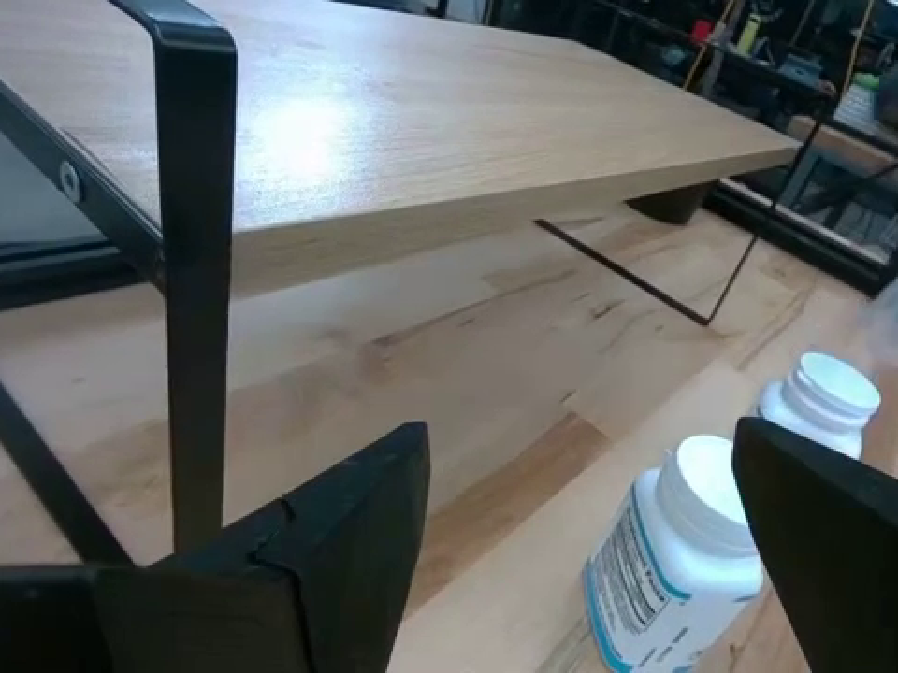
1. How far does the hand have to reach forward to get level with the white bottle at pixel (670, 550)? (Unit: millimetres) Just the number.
63
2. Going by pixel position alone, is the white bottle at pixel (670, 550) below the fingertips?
yes
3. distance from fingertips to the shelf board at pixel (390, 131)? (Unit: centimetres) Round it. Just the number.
11
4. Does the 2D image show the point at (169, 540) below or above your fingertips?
below
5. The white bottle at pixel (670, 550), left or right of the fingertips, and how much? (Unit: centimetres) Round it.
4 to the right
